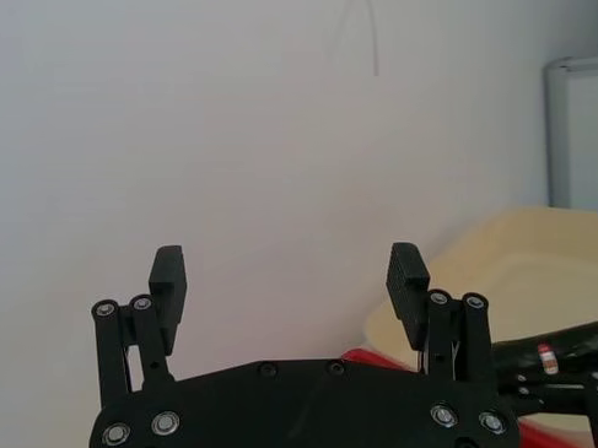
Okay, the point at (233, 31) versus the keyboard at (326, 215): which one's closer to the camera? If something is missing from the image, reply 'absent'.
absent
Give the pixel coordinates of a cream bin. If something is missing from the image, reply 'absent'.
(528, 275)
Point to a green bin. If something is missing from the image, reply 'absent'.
absent
